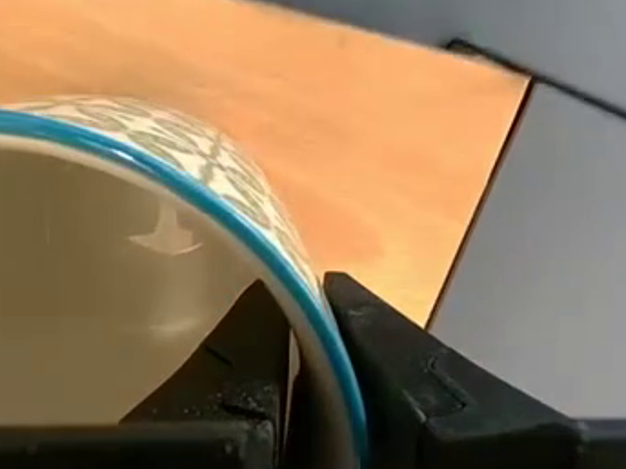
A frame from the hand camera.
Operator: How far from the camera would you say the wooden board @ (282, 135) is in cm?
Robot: 17.7 centimetres
